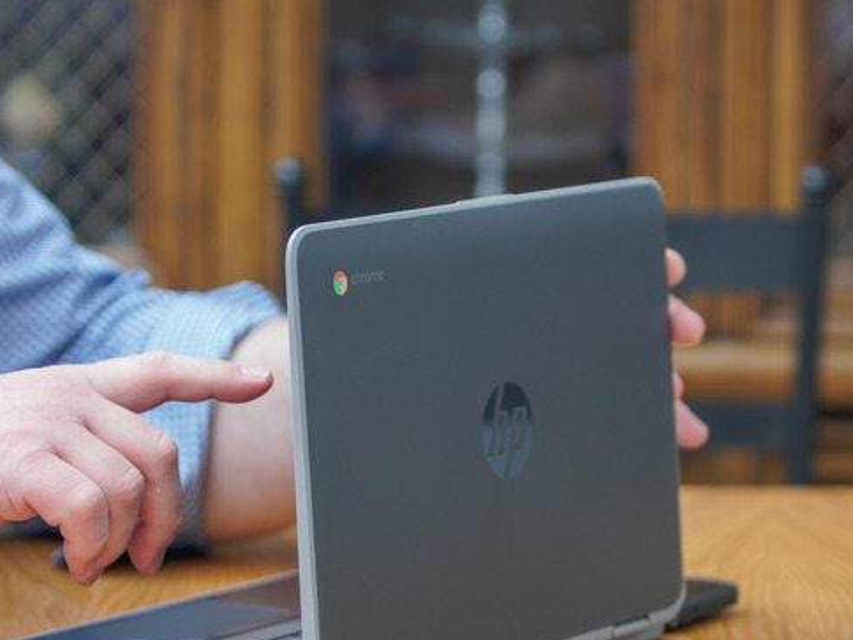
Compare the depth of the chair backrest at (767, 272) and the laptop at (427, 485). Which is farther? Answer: The chair backrest
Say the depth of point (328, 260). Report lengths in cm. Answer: 89.7 centimeters
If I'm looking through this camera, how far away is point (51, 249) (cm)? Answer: 131.9 centimeters
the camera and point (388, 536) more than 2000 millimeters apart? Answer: No
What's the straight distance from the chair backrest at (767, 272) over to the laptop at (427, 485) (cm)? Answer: 109.6 centimeters
